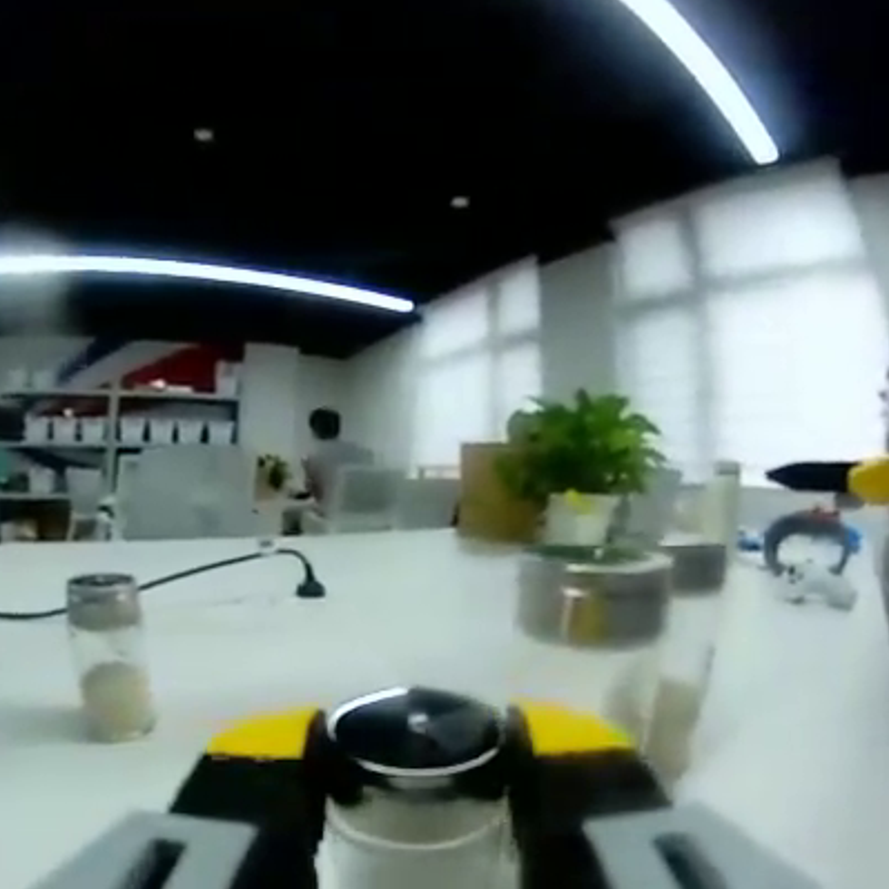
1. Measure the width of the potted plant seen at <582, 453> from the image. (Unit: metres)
approx. 0.312 m
